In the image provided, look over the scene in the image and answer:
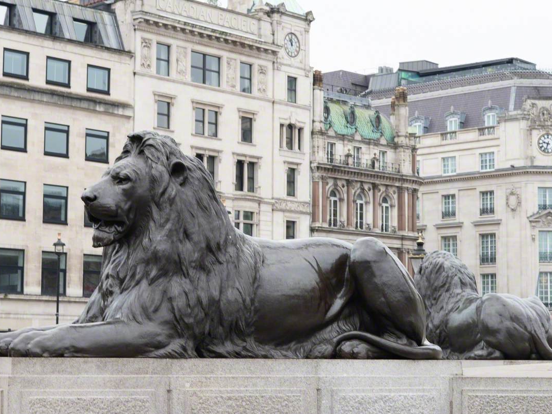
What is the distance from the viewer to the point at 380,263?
9673mm

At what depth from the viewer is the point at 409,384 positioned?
942 cm

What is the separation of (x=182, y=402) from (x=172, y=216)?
1383 mm

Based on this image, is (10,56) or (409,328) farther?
(10,56)

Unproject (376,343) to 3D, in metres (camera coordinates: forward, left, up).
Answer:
(9.56, -0.78, -1.06)

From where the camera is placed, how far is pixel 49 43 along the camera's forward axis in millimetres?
55552

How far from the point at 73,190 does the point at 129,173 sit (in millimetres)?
48133

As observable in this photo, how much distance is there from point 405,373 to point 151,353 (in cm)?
210

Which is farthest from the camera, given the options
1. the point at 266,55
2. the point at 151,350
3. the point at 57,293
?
the point at 266,55

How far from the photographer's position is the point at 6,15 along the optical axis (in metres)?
55.5

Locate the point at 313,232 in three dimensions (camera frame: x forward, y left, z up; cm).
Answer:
(6903, -210, -145)

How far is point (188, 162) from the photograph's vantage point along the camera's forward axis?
9.09 m

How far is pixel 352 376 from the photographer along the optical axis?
30.0 ft

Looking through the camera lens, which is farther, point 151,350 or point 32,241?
point 32,241

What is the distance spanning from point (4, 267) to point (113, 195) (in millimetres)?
45944

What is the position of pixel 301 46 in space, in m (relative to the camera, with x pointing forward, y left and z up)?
(68.46, -1.42, 8.92)

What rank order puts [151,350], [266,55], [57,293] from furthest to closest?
[266,55], [57,293], [151,350]

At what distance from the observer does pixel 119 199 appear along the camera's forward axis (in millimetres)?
8692

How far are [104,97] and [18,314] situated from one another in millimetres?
11471

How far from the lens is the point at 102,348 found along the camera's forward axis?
8.30 meters

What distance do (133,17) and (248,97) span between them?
8.41 m

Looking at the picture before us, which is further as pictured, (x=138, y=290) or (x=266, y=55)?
(x=266, y=55)

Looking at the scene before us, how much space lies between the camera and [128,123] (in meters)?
58.9
